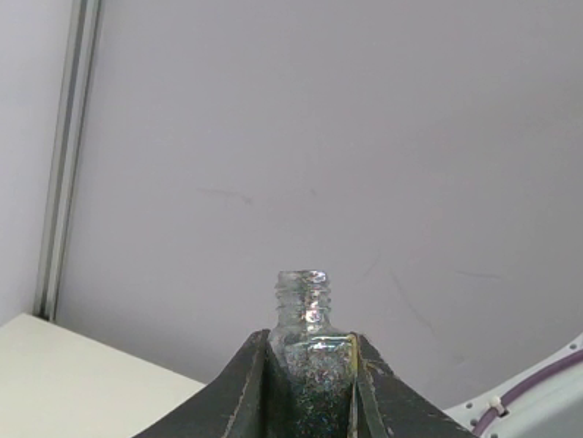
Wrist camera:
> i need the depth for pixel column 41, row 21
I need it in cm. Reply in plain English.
The distance between the lens and pixel column 41, row 21 is 75.5 centimetres.
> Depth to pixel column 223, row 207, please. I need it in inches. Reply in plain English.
The range from the camera to pixel column 223, row 207 is 33.8 inches.
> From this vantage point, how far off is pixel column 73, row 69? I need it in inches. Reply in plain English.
The distance between the lens and pixel column 73, row 69 is 33.0 inches.
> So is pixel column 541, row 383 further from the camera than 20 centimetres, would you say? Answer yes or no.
yes
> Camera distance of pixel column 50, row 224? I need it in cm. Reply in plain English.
Along the camera's viewing axis, pixel column 50, row 224 is 91.5 centimetres out.
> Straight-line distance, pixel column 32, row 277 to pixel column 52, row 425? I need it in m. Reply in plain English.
The Euclidean distance from pixel column 32, row 277 to pixel column 52, row 425 measures 0.287 metres.
